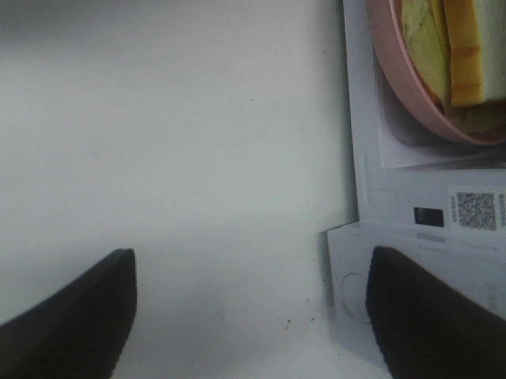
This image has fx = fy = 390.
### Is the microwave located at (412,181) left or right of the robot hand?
right

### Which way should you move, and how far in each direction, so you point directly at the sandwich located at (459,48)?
right by 0.143 m; up by 0.055 m

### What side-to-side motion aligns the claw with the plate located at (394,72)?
right by 0.097 m

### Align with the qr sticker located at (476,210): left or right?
right

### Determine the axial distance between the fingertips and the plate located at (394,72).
0.164 m

